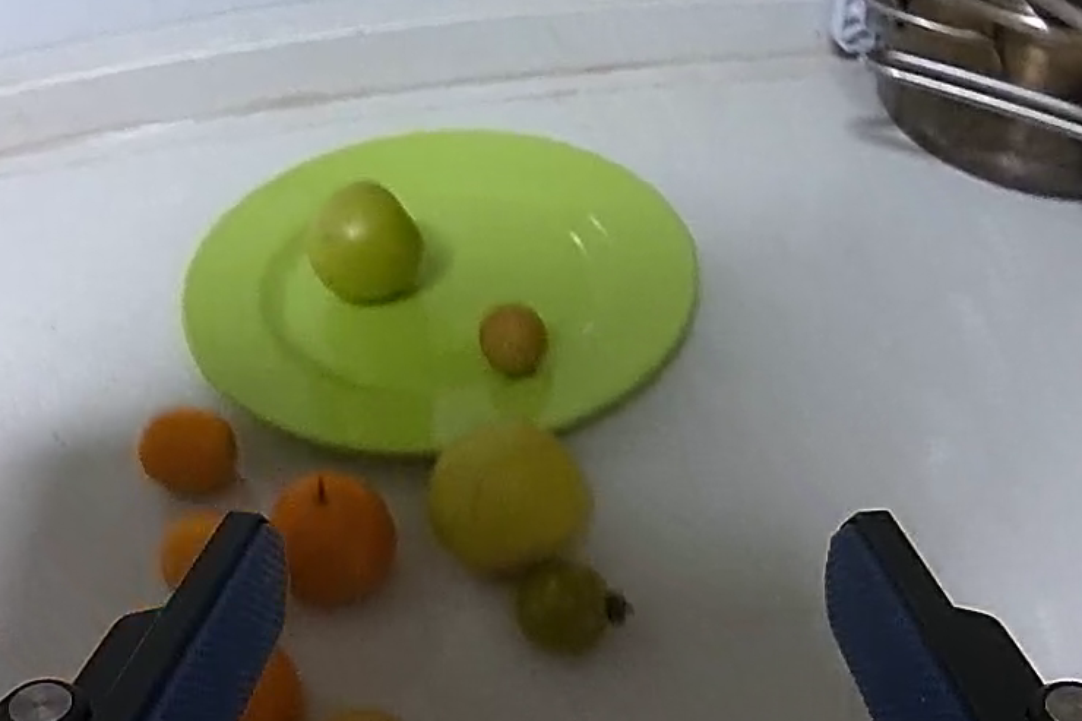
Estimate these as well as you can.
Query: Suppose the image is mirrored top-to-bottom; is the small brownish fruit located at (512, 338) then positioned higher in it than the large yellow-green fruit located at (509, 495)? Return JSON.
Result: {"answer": "no"}
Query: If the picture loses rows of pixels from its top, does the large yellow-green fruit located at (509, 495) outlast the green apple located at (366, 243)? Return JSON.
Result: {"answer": "yes"}
